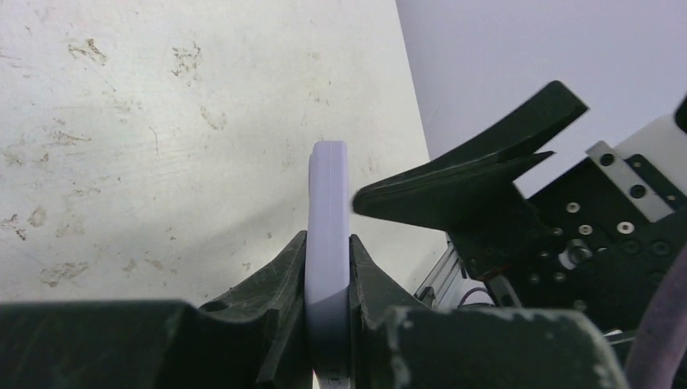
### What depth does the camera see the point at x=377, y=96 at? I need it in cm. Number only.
56

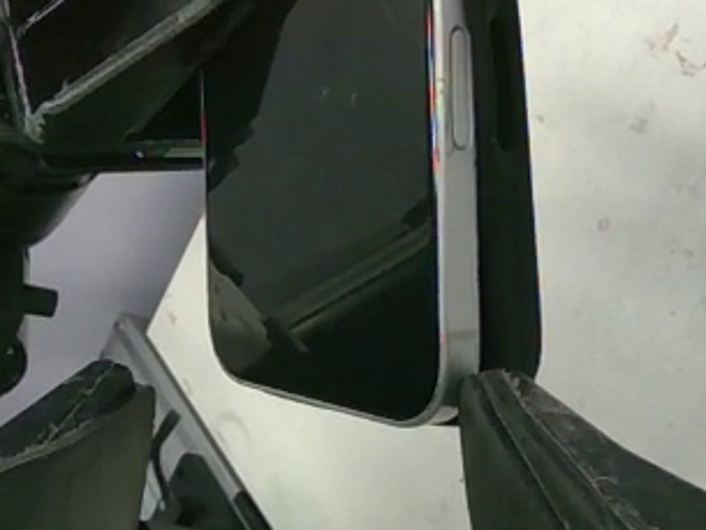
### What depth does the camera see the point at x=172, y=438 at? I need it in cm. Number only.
69

